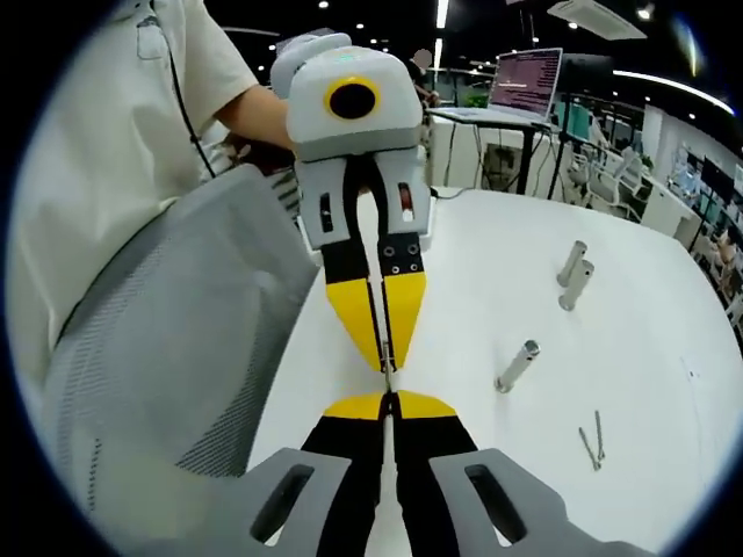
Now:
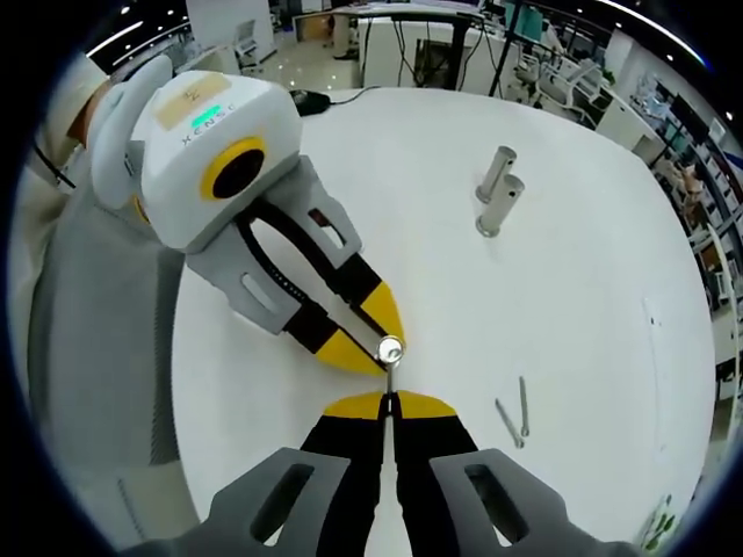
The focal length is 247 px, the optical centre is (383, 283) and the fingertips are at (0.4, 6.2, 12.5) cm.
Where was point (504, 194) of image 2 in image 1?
[581, 274]
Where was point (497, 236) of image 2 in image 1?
[574, 309]
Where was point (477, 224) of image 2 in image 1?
[559, 301]
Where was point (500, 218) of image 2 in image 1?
[577, 294]
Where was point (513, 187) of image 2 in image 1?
[587, 268]
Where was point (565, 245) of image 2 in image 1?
[621, 317]
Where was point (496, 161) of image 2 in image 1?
[572, 253]
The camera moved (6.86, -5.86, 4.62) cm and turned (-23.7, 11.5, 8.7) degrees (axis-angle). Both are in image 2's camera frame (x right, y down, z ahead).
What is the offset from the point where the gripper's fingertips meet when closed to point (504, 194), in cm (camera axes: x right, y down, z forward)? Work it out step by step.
Match in image 1: (581, 274)
Lens distortion: large, but it has little effect on this depth
With the camera's turn undone = (581, 274) rotated by (23.7, -11.5, -8.7) degrees = (517, 145)
Disparity in y = 145 − 194 = -49 px
Pixels from centre = 145 − 283 = -138 px
Depth = (focal length × move down − pixels from centre × move ahead) / disparity = (247 × (-5.86) − (-138) × 4.62) / (-49) = (-1447.42 − (-637.56)) / (-49) = -809.86 / (-49) = 16.5 cm
Right of the camera ≈ 9.3 cm
Down from the camera ≈ -7.0 cm
Offset = (right, down, depth) − fingertips = (9.3, -7.0, 16.5) − (0.4, 6.2, 12.5) = (8.9, -13.2, 4.0) cm
Between the fingers? no
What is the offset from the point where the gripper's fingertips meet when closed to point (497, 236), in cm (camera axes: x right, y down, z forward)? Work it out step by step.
Match in image 1: (574, 309)
Lens distortion: too large to triangulate
Depth by eye ≈ 22.2 cm
Right of the camera ≈ 11.3 cm
Down from the camera ≈ -4.7 cm
Offset = (right, down, depth) − fingertips = (11.3, -4.7, 22.2) − (0.4, 6.2, 12.5) = (10.9, -10.9, 9.7) cm
Between the fingers? no
